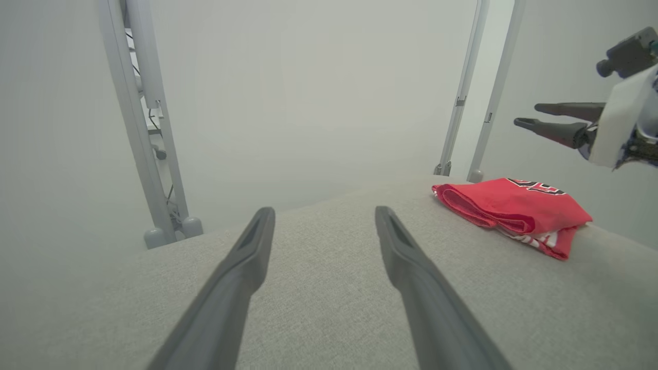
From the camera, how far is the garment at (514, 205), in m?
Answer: ~0.344 m
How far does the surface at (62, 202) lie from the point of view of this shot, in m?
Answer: ~0.432 m
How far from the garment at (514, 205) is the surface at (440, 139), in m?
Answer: ~0.728 m
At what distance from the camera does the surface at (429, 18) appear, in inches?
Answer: ~29.1 in
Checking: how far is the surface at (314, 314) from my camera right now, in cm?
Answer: ~20.4 cm
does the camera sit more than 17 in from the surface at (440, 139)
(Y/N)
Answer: Y
